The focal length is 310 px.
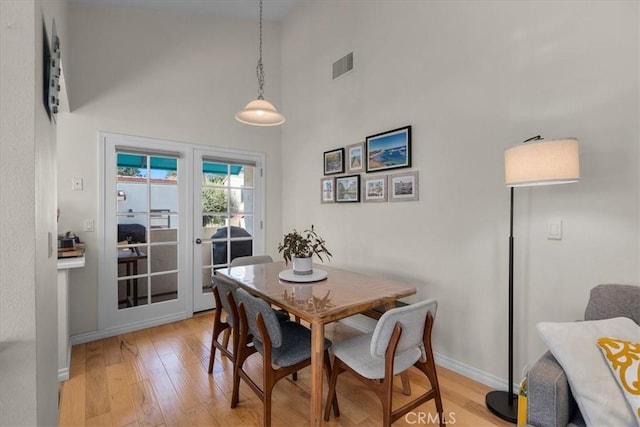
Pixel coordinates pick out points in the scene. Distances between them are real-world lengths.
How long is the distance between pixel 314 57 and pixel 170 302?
344cm

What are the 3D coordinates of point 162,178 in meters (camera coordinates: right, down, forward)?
(-1.80, -0.40, 3.49)

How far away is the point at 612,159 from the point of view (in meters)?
1.71

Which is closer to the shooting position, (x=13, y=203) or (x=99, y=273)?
(x=13, y=203)

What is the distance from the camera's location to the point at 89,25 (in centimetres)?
307

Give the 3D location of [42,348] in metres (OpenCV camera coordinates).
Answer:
(-1.04, 0.51, 1.14)

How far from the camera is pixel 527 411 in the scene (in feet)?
4.20

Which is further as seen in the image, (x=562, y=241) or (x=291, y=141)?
(x=291, y=141)

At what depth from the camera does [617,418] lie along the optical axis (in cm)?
114

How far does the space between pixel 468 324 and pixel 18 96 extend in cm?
284

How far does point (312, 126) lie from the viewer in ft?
12.8

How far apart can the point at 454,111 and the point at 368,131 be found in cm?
92

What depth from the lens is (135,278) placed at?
335 cm

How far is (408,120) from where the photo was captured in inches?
109

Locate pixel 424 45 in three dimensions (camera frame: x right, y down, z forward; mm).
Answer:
(901, -1448, 2633)

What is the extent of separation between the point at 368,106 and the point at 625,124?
6.48 ft

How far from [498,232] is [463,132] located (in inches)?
31.7

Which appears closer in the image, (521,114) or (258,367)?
(521,114)

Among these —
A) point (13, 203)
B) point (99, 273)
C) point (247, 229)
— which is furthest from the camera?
point (247, 229)

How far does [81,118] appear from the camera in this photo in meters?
3.03

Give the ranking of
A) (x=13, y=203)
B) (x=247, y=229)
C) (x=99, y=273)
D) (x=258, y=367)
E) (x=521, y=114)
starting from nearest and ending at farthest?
(x=13, y=203)
(x=521, y=114)
(x=258, y=367)
(x=99, y=273)
(x=247, y=229)

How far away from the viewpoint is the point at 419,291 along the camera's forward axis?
107 inches

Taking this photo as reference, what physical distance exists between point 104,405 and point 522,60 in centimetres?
364
